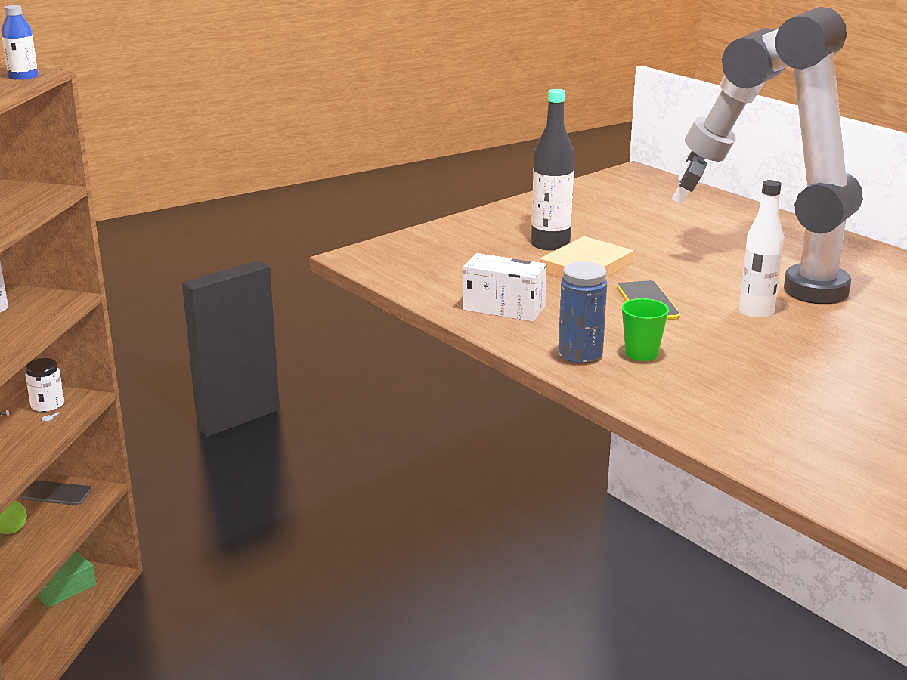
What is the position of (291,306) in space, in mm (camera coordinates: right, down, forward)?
(-566, -117, 4342)

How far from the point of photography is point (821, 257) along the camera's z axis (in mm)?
2157

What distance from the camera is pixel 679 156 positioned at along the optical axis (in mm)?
2771

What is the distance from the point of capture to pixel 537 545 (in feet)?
10.118

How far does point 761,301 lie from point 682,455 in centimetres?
48.3

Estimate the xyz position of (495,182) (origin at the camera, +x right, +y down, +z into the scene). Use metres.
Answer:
(0.186, -0.698, 5.512)

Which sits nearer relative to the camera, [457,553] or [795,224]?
[795,224]

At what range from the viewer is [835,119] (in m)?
2.074

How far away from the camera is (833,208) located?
209.4 centimetres

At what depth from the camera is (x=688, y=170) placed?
2235 millimetres

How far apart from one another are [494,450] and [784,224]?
1.241 meters

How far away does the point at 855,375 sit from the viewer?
6.349 ft

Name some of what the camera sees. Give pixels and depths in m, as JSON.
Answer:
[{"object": "box", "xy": [589, 253], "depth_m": 2.312}, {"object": "cup", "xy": [643, 327], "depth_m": 1.943}]

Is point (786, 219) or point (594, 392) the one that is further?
point (786, 219)

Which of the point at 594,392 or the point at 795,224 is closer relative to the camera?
the point at 594,392

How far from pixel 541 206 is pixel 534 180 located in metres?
0.051

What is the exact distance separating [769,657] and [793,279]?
96.4cm

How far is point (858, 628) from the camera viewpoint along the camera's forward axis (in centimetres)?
276.6
